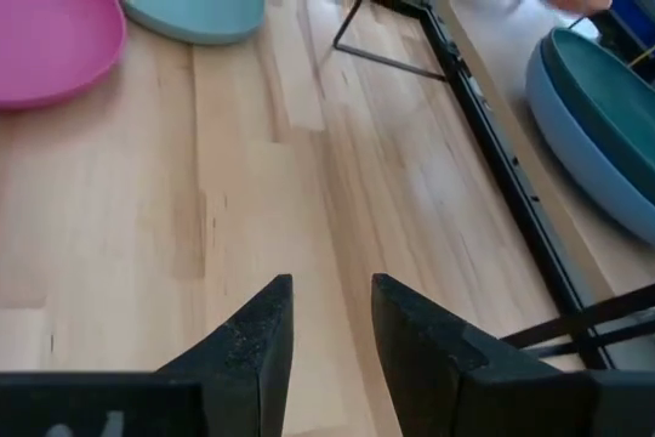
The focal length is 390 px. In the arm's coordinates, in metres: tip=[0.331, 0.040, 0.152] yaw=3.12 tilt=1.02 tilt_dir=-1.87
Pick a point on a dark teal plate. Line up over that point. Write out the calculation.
Dark teal plate: at (634, 107)
Spot straight below the gripper: (204, 397)
Gap right in the image ≈ 0.267 m
Gap up in the image ≈ 0.200 m
Image right, in the arm's axes = (cos(yaw), sin(yaw)) = (cos(3.12), sin(3.12)) = (-1.000, 0.022)
Image up, in the arm's axes = (-sin(yaw), cos(yaw)) = (-0.022, -1.000)
Move = gap right · image right + gap up · image up = 0.267 · (-1.000, 0.022) + 0.200 · (-0.022, -1.000) = (-0.271, -0.194) m
New position = tip + move = (0.331, 0.040) + (-0.271, -0.194) = (0.060, -0.154) m
Length of the move = √((-0.271)² + (-0.194)²) = 0.333 m
Already lined up (within 0.02 m)? 0.333 ≥ 0.02, so no
